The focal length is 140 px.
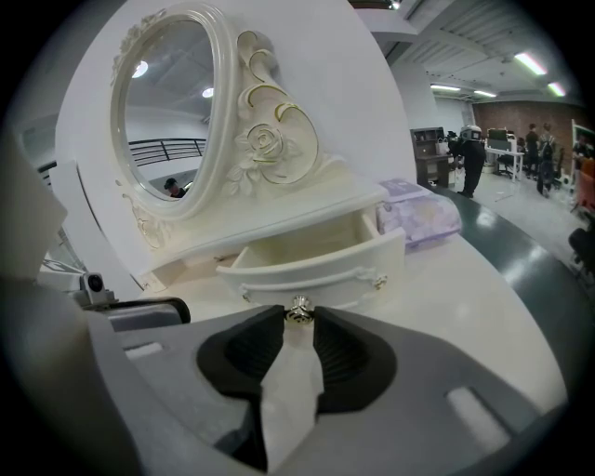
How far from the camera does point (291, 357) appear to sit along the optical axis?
0.109 meters

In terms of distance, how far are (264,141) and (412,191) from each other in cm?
22.9

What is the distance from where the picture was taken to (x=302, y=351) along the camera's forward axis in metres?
0.111

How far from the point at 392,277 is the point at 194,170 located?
5.715m

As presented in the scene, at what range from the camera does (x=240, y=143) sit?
0.702 feet

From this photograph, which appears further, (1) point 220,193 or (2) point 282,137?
(1) point 220,193

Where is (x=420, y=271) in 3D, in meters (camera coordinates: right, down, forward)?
(0.140, 0.039, 0.129)

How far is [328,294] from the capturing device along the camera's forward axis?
0.365 ft

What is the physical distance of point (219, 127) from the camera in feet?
0.620

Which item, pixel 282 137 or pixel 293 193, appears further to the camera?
pixel 293 193

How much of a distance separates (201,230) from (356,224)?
36.0 centimetres

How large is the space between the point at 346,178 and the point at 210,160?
25.2cm

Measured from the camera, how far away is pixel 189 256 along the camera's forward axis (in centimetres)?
20.7

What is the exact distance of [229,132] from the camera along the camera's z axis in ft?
0.646

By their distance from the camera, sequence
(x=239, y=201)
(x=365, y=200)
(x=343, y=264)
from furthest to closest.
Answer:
1. (x=239, y=201)
2. (x=365, y=200)
3. (x=343, y=264)

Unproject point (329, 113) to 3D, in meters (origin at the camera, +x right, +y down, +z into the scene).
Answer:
(0.054, -0.218, 0.195)

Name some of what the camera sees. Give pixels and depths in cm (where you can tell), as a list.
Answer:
- lavender patterned packet [417, 216]: 13.3 cm
- small round metal knob [297, 312]

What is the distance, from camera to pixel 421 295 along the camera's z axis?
0.109m
